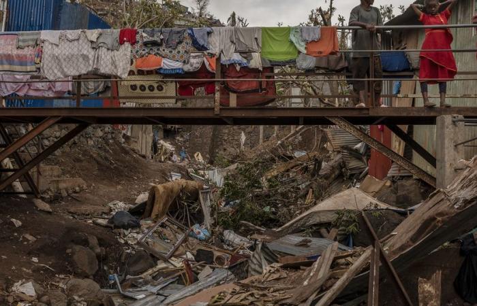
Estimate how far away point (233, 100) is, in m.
9.977
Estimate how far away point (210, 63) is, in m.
9.914
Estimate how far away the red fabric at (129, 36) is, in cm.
984.4
